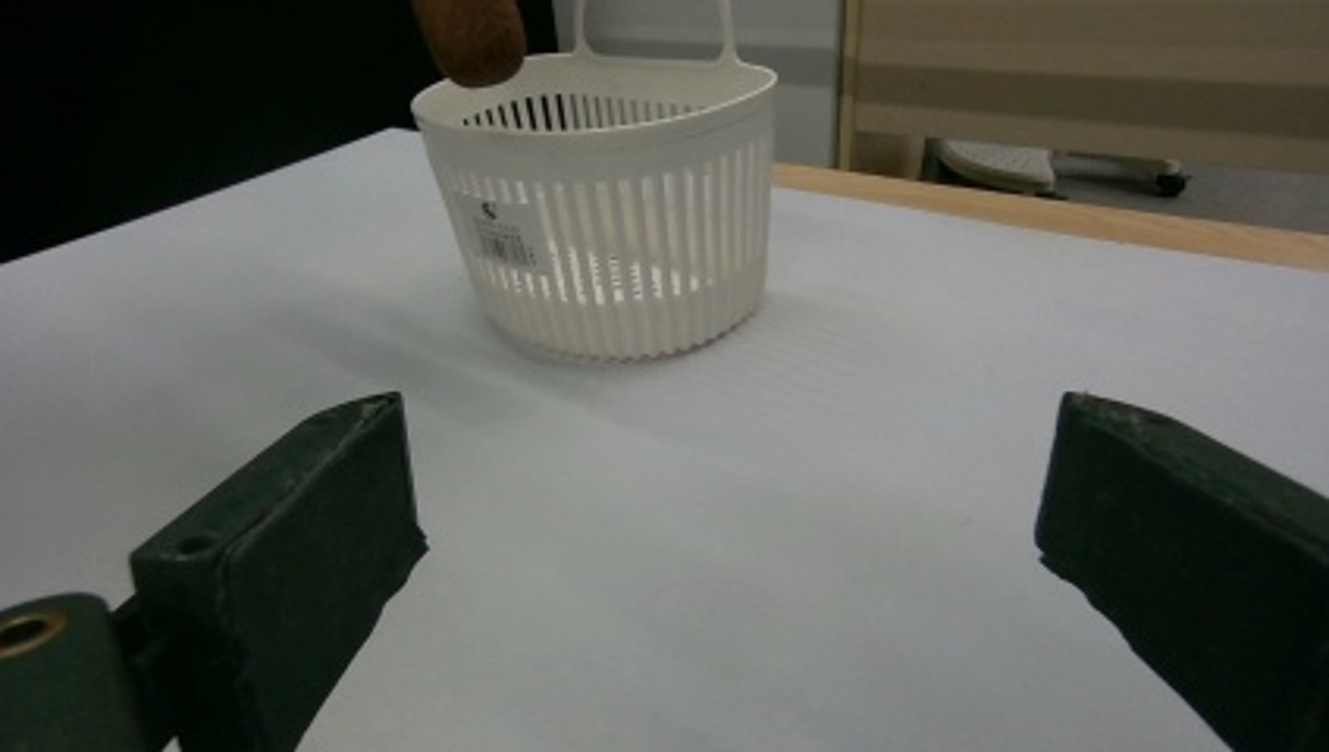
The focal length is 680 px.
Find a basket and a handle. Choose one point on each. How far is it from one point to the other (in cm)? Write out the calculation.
Basket: at (603, 158), depth ≈ 23.9 cm
Handle: at (584, 51), depth ≈ 33.5 cm
Offset across the image ≈ 8.5 cm
Depth offset = 33.5 - 23.9 = 9.6 cm
Total distance = √(offset across the image² + depth offset²) = √(8.5² + 9.6²) = 12.8 cm
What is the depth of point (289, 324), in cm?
35.3
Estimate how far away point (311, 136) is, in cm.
111.0
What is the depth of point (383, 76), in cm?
120.2
